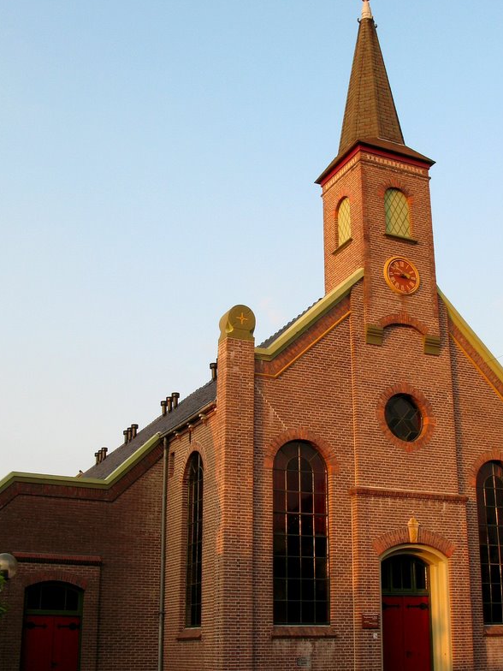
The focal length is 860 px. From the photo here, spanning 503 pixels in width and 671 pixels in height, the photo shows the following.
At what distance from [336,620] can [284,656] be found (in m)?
1.52

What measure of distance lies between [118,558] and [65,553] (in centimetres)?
140

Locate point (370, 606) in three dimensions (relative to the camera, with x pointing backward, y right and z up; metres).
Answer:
(-19.62, 2.74, -6.22)

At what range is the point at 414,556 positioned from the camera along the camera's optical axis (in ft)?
69.5

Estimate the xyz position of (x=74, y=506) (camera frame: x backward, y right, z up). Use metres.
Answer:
(-22.77, -4.64, -4.49)

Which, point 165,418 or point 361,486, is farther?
point 165,418

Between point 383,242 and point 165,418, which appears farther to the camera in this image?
point 165,418

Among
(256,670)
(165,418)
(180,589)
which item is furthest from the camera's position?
(165,418)

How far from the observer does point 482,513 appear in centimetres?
2228

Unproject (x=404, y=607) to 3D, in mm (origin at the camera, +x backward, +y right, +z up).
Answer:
(-20689, 3704, -6590)

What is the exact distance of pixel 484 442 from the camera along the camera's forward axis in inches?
896

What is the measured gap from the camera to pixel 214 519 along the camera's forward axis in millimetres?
20032

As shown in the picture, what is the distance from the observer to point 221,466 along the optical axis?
19278 millimetres

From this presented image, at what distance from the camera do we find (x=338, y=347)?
70.5 ft

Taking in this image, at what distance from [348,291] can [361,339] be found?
129cm

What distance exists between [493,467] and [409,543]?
3851 millimetres

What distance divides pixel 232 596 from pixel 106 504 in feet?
19.6

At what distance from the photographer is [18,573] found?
21396 mm

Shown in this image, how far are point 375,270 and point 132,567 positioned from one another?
10.1m

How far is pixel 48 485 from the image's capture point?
22588 mm

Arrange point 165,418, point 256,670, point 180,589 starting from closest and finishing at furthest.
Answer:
point 256,670 < point 180,589 < point 165,418

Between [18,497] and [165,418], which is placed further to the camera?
[165,418]

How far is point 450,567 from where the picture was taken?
20.8 m
